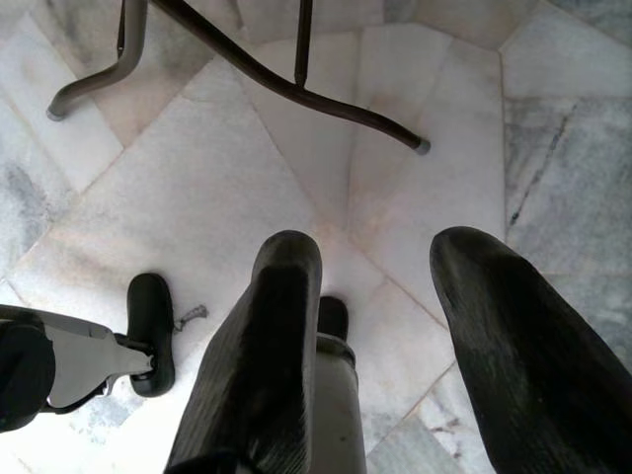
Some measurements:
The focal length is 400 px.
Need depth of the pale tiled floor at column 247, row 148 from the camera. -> 65.0 cm
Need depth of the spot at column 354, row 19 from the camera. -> 66.3 cm
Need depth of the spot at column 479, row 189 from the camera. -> 63.5 cm
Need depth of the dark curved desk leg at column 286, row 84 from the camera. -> 51.6 cm
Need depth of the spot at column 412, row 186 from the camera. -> 63.7 cm
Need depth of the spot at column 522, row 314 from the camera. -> 6.6 cm
